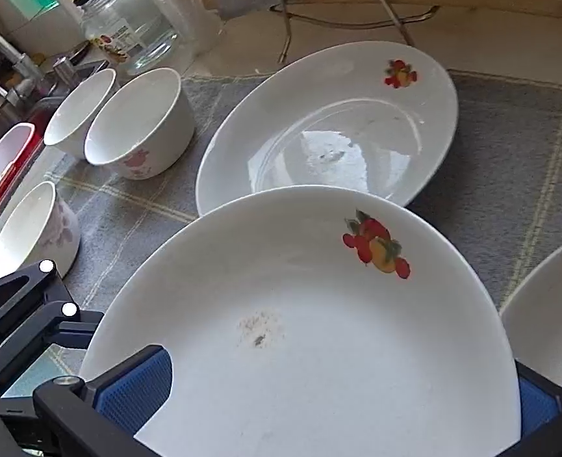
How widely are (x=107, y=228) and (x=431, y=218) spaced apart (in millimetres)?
290

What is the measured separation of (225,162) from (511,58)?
0.22m

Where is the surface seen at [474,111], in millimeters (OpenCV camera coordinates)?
(123, -76, 285)

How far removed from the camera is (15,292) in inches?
8.07

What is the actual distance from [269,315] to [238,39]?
1.352 feet

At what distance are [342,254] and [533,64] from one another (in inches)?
9.00

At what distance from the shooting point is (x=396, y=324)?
0.467ft

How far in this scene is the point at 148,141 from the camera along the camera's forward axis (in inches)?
14.73

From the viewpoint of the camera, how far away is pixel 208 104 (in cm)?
43.9

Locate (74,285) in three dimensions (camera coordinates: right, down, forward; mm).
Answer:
(-184, 49, 398)

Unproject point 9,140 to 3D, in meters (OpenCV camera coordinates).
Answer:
(-0.497, -0.158, 0.766)

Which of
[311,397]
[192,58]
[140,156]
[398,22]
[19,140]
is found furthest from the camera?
[19,140]

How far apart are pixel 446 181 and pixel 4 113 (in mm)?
1162

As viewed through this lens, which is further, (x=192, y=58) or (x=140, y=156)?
(x=192, y=58)

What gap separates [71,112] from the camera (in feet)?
1.73

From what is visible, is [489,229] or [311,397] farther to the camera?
[489,229]

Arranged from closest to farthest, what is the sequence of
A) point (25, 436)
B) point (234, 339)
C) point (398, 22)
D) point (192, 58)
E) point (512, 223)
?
point (25, 436) < point (234, 339) < point (512, 223) < point (398, 22) < point (192, 58)

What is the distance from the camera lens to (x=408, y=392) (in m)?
0.13

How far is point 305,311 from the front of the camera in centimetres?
16.4

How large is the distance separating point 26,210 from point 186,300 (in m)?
0.35

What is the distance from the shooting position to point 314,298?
0.16 meters

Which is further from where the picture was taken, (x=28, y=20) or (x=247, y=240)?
(x=28, y=20)

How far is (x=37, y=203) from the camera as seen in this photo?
17.44 inches
